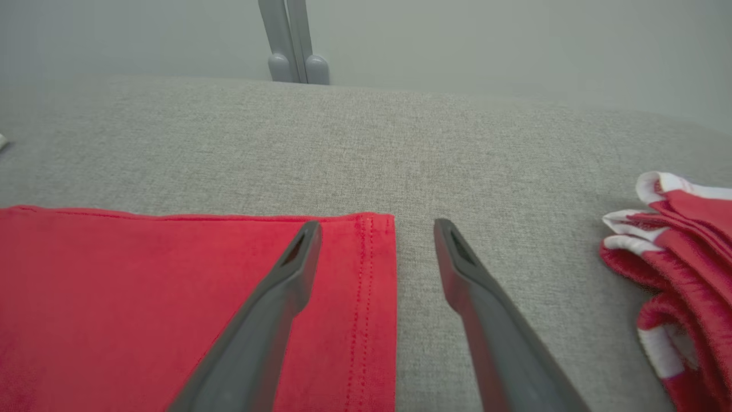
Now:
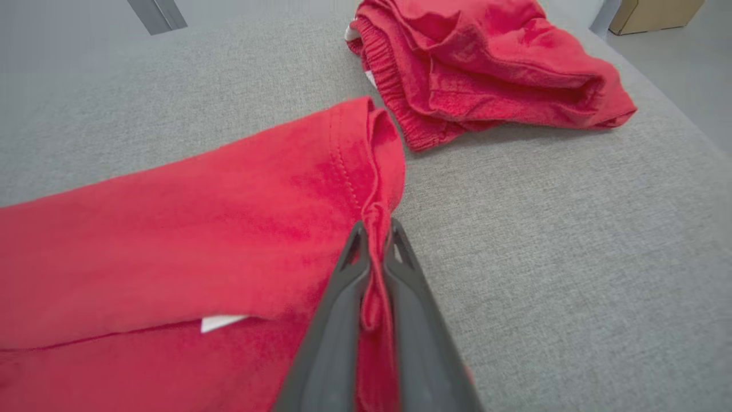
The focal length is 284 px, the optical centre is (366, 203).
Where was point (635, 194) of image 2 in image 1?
out of view
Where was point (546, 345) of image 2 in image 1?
out of view
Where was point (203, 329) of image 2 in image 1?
out of view
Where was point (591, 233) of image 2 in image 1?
out of view
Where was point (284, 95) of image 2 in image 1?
hidden
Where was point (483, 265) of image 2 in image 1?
out of view
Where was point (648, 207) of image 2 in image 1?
out of view
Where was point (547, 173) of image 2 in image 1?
out of view
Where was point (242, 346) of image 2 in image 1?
out of view
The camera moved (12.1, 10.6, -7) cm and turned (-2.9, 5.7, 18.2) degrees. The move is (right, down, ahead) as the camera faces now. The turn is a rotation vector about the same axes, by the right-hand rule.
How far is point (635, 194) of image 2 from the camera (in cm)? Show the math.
Match in image 1: out of view, so can't triangulate
Estimated depth ≈ 15.6 cm
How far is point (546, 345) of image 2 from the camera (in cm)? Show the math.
Match in image 1: out of view, so can't triangulate
Estimated depth ≈ 12.4 cm
